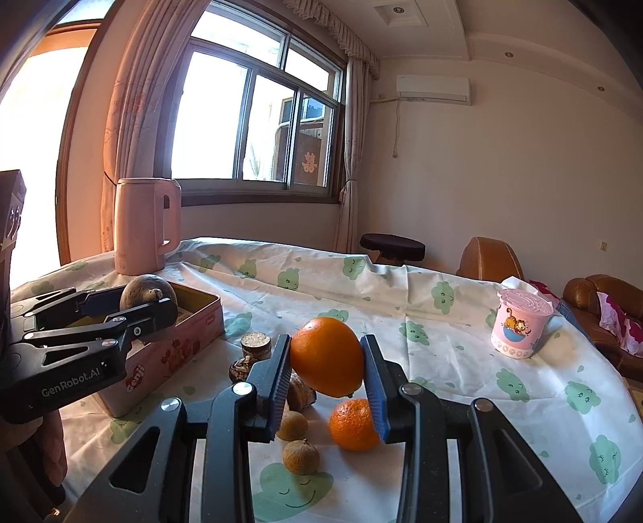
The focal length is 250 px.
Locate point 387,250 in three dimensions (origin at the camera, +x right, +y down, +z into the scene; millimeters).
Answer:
(535, -230, 2030)

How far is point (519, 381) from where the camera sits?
0.227m

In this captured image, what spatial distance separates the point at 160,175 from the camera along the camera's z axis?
0.982 m

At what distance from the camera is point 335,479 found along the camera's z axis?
0.133m

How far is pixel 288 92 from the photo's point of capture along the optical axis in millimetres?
1603

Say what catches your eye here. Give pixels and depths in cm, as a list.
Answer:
- big orange (326, 355): 10.1 cm
- loose mandarin (354, 424): 15.5 cm

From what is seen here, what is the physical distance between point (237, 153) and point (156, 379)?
1572 millimetres

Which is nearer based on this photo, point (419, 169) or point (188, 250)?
point (188, 250)

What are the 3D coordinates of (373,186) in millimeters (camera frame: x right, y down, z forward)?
(530, -977, 2489)

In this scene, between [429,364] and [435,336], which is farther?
[435,336]

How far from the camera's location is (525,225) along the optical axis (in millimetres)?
1716

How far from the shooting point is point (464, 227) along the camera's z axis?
2.081 metres

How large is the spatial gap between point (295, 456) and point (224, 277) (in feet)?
1.266

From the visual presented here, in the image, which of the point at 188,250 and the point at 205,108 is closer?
the point at 188,250

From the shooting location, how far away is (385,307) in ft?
1.346

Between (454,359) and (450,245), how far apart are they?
7.334 feet

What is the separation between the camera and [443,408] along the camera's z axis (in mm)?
62

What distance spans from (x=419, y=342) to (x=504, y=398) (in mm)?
147
